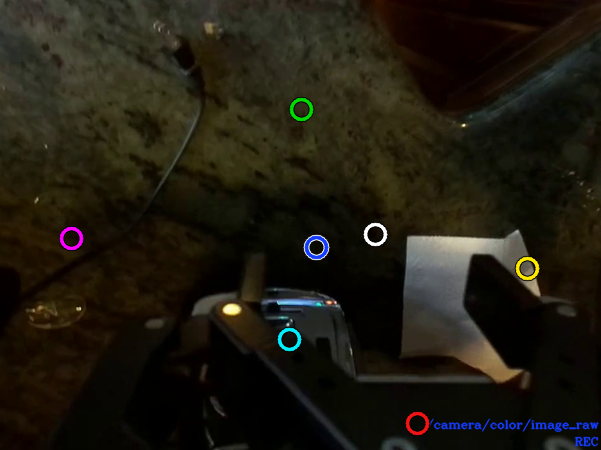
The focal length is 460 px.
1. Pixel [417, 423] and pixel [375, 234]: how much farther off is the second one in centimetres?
39.0cm.
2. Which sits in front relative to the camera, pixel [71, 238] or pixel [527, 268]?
Pixel [71, 238].
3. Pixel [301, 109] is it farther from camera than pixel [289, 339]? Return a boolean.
True
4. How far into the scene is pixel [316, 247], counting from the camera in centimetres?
46.4cm.
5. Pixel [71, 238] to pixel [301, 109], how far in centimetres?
24.4cm.
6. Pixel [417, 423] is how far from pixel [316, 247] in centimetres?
38.8cm.
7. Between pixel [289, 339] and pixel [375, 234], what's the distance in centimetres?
37.5cm.
